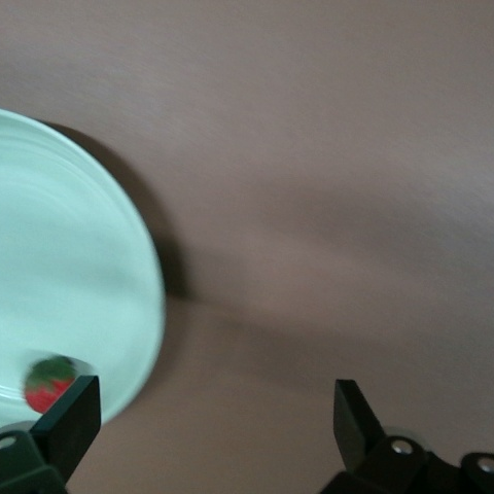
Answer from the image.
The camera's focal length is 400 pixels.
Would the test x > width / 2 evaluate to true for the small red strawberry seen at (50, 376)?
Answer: no
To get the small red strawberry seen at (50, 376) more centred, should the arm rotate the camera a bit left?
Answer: yes
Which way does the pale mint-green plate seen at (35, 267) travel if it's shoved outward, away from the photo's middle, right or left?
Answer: left
